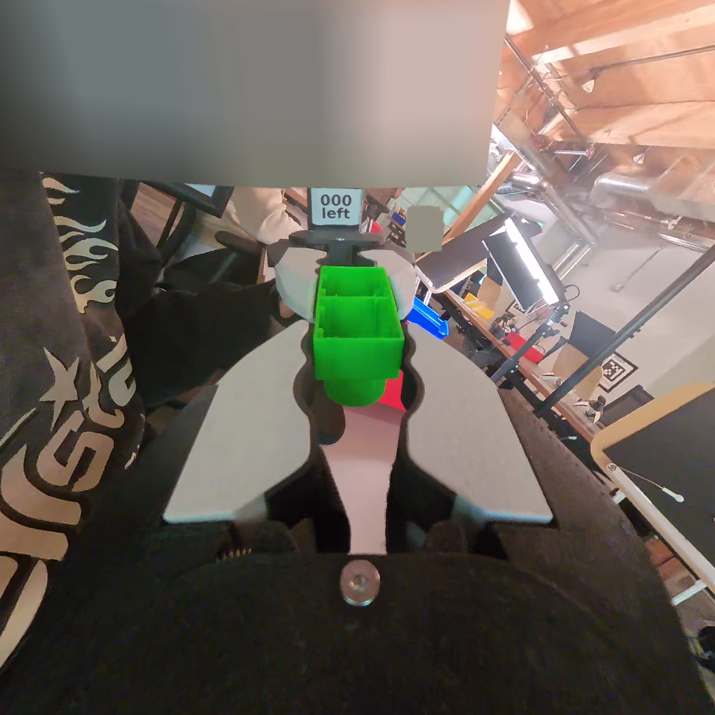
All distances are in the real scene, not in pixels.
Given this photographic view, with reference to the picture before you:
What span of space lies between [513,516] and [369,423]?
1.586 ft

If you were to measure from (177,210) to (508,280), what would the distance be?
4.978ft

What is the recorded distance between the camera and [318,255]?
211 millimetres

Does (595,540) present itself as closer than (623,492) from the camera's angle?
Yes

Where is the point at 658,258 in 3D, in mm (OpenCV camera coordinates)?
(4251, -1403, 4737)

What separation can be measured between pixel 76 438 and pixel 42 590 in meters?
0.11

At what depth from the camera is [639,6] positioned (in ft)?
8.31

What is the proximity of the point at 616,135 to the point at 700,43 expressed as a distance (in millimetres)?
1123

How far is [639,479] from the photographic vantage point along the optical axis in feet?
1.88

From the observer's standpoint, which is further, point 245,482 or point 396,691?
point 245,482

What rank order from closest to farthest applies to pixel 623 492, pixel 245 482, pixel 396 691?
pixel 396 691, pixel 245 482, pixel 623 492

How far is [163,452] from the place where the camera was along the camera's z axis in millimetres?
75

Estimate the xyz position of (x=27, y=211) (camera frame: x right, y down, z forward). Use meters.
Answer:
(-0.209, -0.093, 0.214)

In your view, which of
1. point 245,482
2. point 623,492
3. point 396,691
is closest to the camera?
point 396,691

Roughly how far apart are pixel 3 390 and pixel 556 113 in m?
6.38

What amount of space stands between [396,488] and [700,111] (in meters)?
5.01

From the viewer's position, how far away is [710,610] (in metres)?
2.98

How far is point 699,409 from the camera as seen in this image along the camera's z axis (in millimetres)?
578

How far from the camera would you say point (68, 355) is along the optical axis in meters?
0.23

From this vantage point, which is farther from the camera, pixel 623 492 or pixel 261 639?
pixel 623 492

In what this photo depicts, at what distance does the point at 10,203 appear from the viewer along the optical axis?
0.20 m

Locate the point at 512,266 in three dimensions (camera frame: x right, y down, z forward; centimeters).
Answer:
(43.7, -25.7, 95.0)

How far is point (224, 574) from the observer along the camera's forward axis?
0.05m
